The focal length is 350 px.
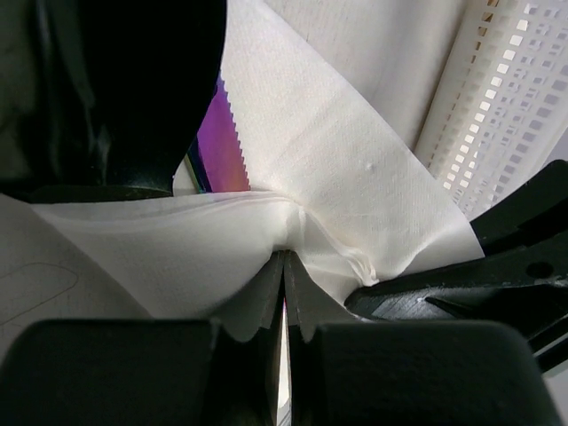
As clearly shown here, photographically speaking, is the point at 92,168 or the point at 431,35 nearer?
the point at 92,168

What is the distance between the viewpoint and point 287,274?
116 millimetres

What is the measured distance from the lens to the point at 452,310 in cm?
16.3

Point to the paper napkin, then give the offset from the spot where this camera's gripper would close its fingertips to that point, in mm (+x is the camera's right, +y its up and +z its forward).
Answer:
[355,169], offset (34, 35, -8)

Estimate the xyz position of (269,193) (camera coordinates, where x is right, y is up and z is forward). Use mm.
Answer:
(-2, 7, 123)

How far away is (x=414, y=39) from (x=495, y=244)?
0.13m

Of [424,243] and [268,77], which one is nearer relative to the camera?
[268,77]

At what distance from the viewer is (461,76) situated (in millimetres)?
312

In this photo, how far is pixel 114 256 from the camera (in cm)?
8.4

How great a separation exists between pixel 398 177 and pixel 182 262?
3.80 inches

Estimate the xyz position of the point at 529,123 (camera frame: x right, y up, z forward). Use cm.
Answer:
(21.2, 7.4, 28.7)

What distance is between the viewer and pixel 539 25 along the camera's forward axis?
263 mm

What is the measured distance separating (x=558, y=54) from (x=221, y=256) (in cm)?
30.4

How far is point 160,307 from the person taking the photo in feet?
0.34

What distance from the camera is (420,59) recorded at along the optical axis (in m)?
0.24

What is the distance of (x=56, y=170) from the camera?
6.6cm

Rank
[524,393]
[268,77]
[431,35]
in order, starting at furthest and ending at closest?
[431,35], [268,77], [524,393]

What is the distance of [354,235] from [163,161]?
97mm
